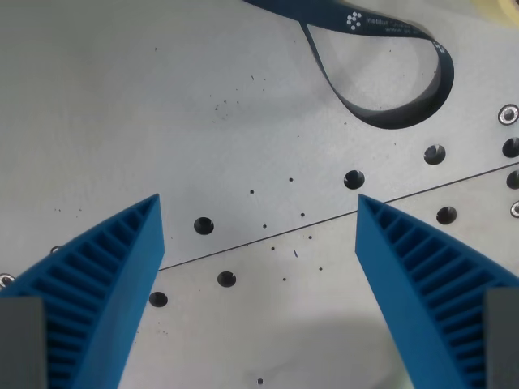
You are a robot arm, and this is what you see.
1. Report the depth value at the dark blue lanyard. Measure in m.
Approximately 0.37m.
